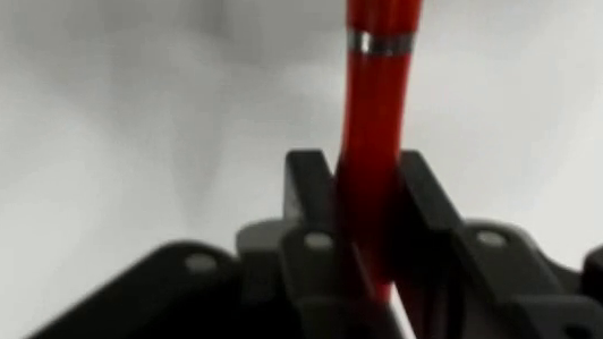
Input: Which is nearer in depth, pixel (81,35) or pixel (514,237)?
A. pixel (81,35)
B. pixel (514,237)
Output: B
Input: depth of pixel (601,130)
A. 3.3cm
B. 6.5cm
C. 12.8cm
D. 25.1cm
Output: D
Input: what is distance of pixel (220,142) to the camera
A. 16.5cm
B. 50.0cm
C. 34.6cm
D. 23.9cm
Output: D
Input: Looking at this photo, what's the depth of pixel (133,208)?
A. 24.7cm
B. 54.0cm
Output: A
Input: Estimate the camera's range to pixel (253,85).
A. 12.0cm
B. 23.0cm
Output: B
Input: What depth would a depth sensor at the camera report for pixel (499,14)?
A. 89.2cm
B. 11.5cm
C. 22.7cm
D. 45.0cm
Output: C
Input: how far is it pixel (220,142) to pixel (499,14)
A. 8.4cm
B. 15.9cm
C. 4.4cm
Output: A
